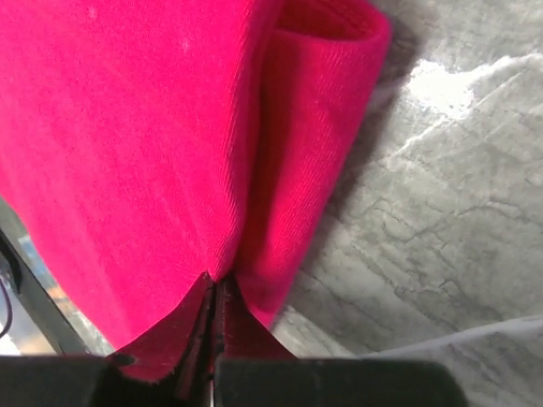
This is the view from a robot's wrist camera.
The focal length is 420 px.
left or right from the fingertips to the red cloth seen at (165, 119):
Left
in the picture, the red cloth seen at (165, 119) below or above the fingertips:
Above
